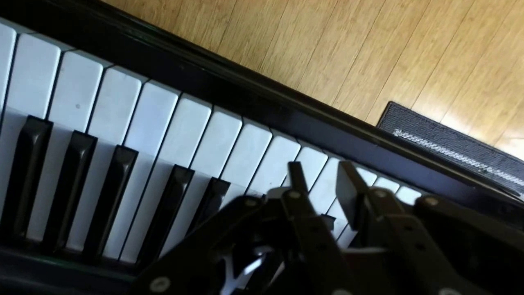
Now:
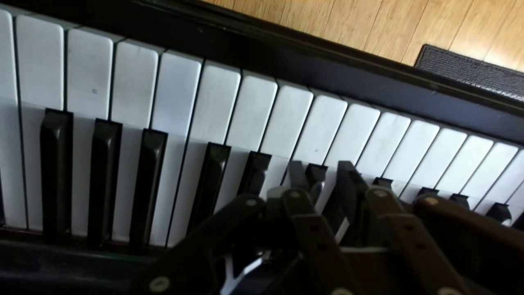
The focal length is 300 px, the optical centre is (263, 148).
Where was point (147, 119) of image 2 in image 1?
[122, 136]
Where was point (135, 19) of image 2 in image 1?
[125, 50]
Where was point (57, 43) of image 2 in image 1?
[52, 61]
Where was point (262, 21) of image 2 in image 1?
[238, 66]
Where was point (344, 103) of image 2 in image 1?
[298, 145]
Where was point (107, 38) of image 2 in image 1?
[98, 63]
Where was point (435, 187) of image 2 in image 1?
hidden
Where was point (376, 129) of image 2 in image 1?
[324, 171]
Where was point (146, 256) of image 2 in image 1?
[97, 266]
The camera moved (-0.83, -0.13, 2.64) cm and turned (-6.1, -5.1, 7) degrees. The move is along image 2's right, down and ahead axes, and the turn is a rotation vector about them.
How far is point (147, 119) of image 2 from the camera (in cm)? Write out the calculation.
In image 1: (122, 136)
Lens distortion: small
Corrected for the turn = (122, 136) rotated by (6.1, 5.1, -7) degrees = (150, 120)
Disparity in x = 150 - 147 = 3 px, too small to triangulate
Depth ≈ 18.3 cm
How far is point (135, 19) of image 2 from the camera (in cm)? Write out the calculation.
In image 1: (125, 50)
Lens distortion: small
Corrected for the turn = (125, 50) rotated by (6.1, 5.1, -7) degrees = (139, 34)
Disparity in y = 34 - 19 = 15 px
Pixels from centre = 34 - 148 = -114 px
Depth = (focal length · move down - pixels from centre · move ahead) / disparity = (300 · (-0.13) - (-114) · 2.64) / 15 = (-39 - (-300.96)) / 15 = 261.96 / 15 = 17.5 cm
